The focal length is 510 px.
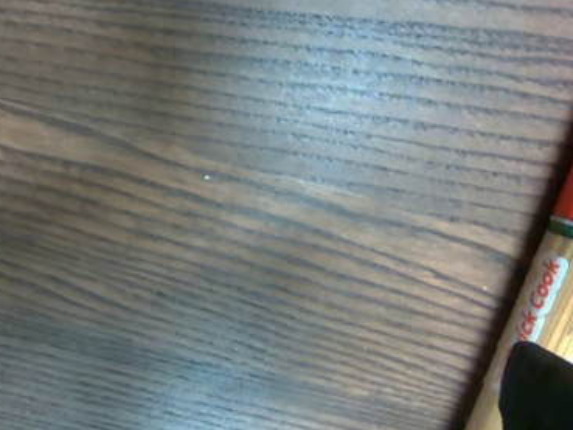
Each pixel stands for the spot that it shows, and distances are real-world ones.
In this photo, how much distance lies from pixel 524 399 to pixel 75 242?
0.464 ft

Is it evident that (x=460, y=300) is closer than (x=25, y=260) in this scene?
No

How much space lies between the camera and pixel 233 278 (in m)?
0.183

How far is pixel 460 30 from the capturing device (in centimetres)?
18.0

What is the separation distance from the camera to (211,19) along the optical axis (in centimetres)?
16.6

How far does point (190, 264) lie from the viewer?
0.179 meters

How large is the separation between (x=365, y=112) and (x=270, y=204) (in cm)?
4.6

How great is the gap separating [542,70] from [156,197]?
0.473 ft

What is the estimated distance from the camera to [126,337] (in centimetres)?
18.1

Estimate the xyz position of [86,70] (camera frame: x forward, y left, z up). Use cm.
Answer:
(16.2, 6.8, 4.9)

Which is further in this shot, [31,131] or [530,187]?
[530,187]

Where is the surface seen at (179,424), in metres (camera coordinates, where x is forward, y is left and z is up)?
(0.190, 0.041, -0.079)

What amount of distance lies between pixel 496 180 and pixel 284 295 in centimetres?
8.7

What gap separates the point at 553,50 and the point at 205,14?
0.123 metres

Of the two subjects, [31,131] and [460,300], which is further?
[460,300]

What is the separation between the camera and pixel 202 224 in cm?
17.7

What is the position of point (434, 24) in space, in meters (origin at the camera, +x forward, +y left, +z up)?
(0.178, -0.050, 0.066)

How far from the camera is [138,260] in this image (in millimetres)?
176

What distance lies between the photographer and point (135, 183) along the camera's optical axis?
0.171m

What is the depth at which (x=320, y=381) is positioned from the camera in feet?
0.641

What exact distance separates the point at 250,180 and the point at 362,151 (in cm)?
4.1
